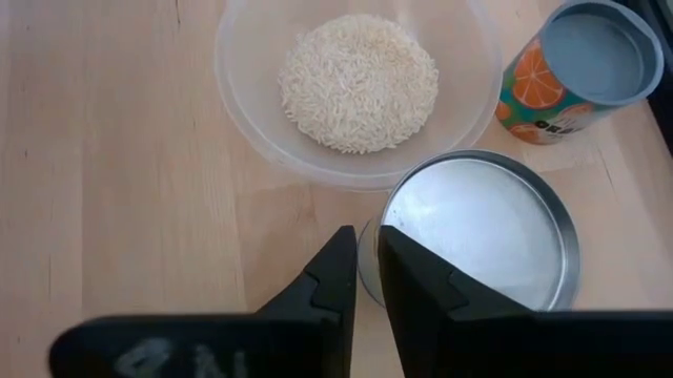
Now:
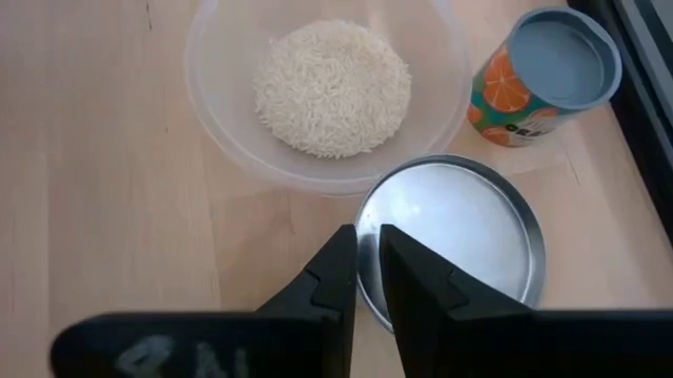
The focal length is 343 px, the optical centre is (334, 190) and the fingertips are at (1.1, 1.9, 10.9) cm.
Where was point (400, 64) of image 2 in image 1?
[426, 59]
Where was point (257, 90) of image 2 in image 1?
[282, 85]
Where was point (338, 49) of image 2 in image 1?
[364, 44]
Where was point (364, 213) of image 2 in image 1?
[390, 209]
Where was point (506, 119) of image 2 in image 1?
[536, 115]
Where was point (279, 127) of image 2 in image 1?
[304, 122]
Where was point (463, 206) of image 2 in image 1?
[492, 203]
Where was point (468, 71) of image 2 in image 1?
[498, 66]
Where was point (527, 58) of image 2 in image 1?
[561, 52]
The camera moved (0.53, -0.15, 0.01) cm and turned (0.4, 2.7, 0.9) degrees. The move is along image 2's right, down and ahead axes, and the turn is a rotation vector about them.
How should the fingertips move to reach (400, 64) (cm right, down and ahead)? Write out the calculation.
In image 1: (426, 59)
Lens distortion: small
Without the rotation = (426, 59) rotated by (-0.4, -2.7, -0.9) degrees = (407, 62)
Shift in x = 407 - 400 = 7 px, too small to triangulate
Depth ≈ 23.0 cm
Right of the camera = (x - centre x) × depth / focal length = (400 - 334) × 23.0 / 343 = 4.4 cm
Down from the camera = (y - centre y) × depth / focal length = (64 - 190) × 23.0 / 343 = -8.4 cm
From the fingertips = (right, down, depth) - fingertips = (4.4, -8.4, 23.0) - (1.1, 1.9, 10.9) = (3.3, -10.3, 12.1) cm
Would closing now pinch that exact spot? no
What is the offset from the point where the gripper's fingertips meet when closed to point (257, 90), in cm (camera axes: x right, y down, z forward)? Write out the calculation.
In image 1: (282, 85)
Lens distortion: small
Without the rotation = (282, 85) rotated by (-0.4, -2.7, -0.9) degrees = (264, 88)
Shift in x = 264 - 257 = 7 px, too small to triangulate
Depth ≈ 22.1 cm
Right of the camera = (x - centre x) × depth / focal length = (257 - 334) × 22.1 / 343 = -5.0 cm
Down from the camera = (y - centre y) × depth / focal length = (90 - 190) × 22.1 / 343 = -6.4 cm
From the fingertips = (right, down, depth) - fingertips = (-5.0, -6.4, 22.1) - (1.1, 1.9, 10.9) = (-6.1, -8.3, 11.2) cm
Would closing now pinch that exact spot? no
